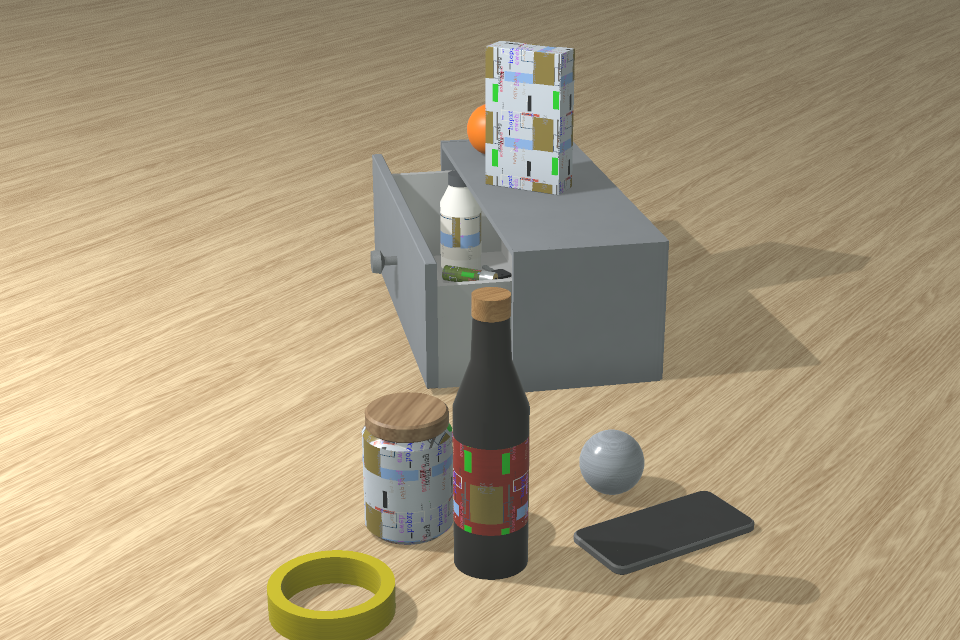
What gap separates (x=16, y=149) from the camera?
235.6cm

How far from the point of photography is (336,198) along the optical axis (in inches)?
83.27

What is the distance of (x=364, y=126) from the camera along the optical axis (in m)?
2.48

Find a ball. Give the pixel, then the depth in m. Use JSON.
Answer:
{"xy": [611, 462], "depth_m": 1.279}

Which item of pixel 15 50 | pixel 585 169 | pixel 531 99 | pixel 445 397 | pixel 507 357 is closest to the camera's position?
pixel 507 357

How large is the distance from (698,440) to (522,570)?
28.8 centimetres

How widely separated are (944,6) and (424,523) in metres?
2.69

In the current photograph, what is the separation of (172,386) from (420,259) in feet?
0.95

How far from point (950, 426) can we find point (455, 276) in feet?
1.98

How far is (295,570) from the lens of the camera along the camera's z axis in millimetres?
1157

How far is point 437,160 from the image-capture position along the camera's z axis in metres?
2.29

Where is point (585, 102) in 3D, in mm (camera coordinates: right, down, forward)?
(186, -384, 2636)

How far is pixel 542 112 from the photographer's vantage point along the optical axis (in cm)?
159.7

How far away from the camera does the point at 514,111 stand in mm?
1612

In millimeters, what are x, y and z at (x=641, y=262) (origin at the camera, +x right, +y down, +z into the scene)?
(160, -57, 1481)

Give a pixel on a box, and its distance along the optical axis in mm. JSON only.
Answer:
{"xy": [529, 116], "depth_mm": 1606}

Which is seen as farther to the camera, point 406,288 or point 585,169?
point 585,169

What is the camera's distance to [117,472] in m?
1.35

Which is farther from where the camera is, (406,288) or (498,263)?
(498,263)
